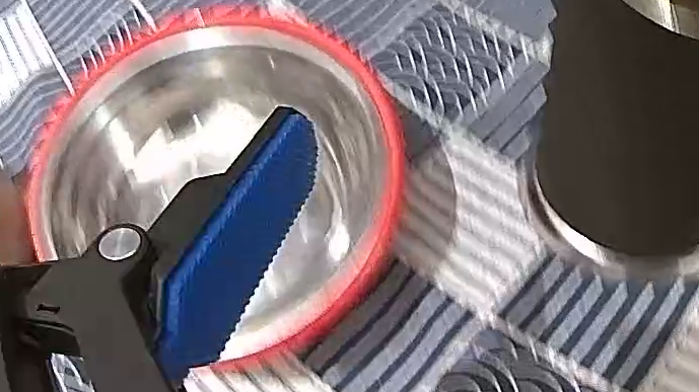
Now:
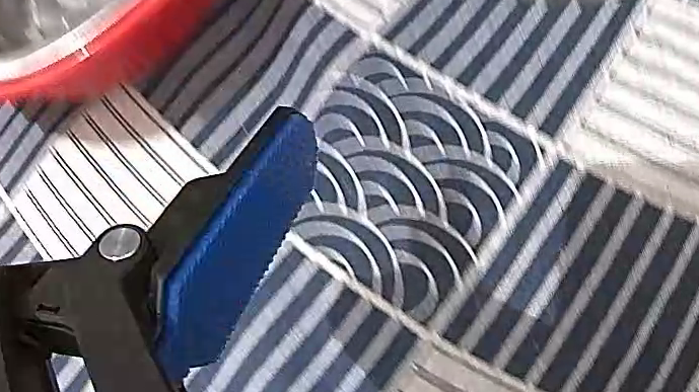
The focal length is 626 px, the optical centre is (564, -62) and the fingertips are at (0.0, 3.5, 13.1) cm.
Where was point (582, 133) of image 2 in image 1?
[654, 390]
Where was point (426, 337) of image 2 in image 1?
out of view
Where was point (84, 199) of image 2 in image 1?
out of view
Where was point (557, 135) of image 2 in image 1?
out of view
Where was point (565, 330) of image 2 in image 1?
out of view
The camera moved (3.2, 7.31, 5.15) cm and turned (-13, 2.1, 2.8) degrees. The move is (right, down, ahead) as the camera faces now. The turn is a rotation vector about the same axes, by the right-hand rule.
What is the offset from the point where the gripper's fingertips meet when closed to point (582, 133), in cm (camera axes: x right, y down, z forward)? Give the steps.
In image 1: (654, 390)
Lens distortion: too large to triangulate
Estimated depth ≈ 19.9 cm
Right of the camera ≈ 0.6 cm
Down from the camera ≈ 6.4 cm
Offset = (right, down, depth) − fingertips = (0.6, 6.4, 19.9) − (0.0, 3.5, 13.1) = (0.6, 2.9, 6.8) cm
Is that point where the fingertips would close? no
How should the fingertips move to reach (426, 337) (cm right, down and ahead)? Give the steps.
In image 1: out of view, so can't triangulate
Estimated depth ≈ 15.2 cm
Right of the camera ≈ -4.0 cm
Down from the camera ≈ 11.7 cm
Offset = (right, down, depth) − fingertips = (-4.0, 11.7, 15.2) − (0.0, 3.5, 13.1) = (-4.0, 8.2, 2.1) cm
Is that point where the fingertips would close? no
